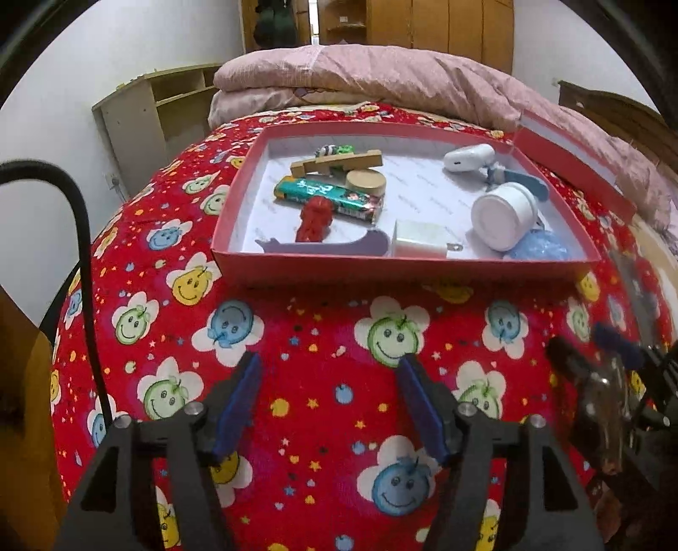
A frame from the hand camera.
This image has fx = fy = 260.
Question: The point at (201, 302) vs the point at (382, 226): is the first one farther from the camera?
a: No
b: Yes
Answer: a

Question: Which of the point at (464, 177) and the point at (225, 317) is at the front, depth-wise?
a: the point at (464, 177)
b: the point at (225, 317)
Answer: b

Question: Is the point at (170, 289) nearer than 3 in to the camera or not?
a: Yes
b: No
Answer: b

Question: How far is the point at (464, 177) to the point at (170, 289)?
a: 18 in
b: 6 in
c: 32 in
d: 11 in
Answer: d

